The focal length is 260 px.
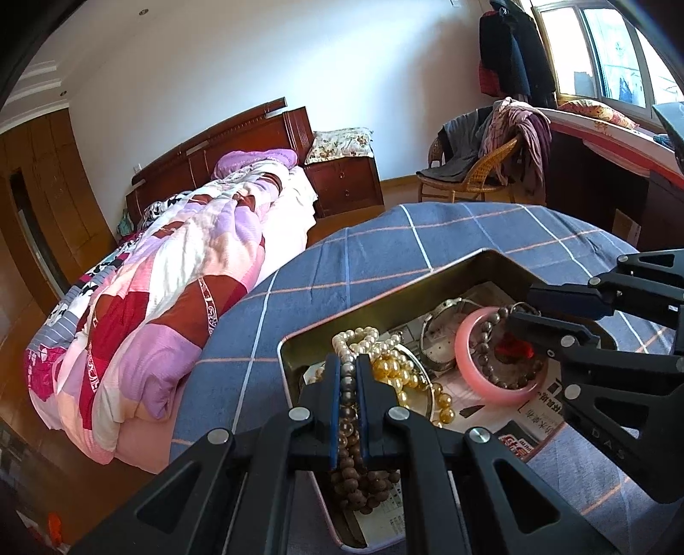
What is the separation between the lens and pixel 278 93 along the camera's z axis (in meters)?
1.668

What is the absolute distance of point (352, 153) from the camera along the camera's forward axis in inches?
66.56

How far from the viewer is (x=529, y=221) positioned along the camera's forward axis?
0.283 meters

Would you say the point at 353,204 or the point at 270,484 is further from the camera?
the point at 353,204

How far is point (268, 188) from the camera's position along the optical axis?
114.1cm

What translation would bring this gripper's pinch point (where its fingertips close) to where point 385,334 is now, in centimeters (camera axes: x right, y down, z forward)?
(3.4, -0.1, 8.5)

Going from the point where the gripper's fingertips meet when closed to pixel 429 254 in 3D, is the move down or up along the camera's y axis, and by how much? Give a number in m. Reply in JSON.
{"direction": "up", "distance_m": 0.080}

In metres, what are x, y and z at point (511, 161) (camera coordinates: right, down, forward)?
(0.671, -0.537, 0.806)

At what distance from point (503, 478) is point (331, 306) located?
8.73 inches

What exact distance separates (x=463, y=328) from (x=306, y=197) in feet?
5.266

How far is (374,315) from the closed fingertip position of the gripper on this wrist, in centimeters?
7.4

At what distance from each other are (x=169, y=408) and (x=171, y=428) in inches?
1.47

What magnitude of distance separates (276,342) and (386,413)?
0.581ft

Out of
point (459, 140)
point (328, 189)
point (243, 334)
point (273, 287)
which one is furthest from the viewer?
point (328, 189)

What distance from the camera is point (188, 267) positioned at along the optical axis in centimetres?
60.2

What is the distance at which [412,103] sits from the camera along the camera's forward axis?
176.4 centimetres

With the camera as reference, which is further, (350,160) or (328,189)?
(328,189)

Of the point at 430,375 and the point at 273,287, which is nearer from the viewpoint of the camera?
the point at 430,375

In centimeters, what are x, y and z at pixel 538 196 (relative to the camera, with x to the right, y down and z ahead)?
(78.3, -39.5, 80.0)

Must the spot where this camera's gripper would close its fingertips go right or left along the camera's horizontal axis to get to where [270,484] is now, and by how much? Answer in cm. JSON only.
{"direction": "left", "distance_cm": 1.6}

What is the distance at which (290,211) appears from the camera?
1.221 meters

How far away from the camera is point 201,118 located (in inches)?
67.32

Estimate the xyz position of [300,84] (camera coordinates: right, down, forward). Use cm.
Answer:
(-36.3, -173.1, 163.5)

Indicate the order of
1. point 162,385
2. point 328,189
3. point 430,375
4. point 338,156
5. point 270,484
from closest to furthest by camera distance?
point 270,484 < point 430,375 < point 162,385 < point 338,156 < point 328,189

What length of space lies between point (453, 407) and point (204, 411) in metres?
0.196

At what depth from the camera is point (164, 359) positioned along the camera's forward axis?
354mm

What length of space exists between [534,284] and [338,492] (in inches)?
6.52
